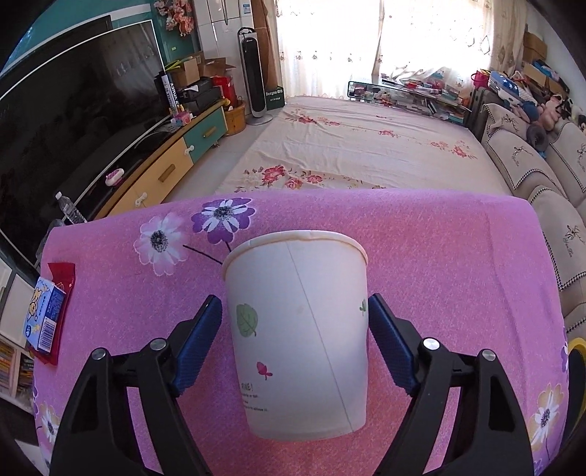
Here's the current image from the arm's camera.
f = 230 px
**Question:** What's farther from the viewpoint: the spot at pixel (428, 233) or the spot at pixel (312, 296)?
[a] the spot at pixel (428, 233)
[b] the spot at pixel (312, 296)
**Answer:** [a] the spot at pixel (428, 233)

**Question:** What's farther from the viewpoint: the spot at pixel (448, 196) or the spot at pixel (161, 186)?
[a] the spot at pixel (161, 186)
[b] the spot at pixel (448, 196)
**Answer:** [a] the spot at pixel (161, 186)

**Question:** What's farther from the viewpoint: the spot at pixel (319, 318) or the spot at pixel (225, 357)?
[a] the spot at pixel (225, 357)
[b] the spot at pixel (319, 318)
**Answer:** [a] the spot at pixel (225, 357)

